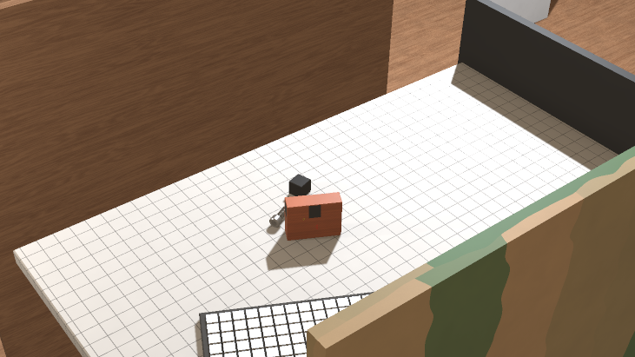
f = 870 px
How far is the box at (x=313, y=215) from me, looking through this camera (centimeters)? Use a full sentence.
The depth of the box at (x=313, y=215) is 137 centimetres.
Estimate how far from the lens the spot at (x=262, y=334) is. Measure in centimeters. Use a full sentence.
The depth of the spot at (x=262, y=334) is 122 centimetres.
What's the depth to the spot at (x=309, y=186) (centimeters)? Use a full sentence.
The spot at (x=309, y=186) lies at roughly 149 centimetres from the camera.
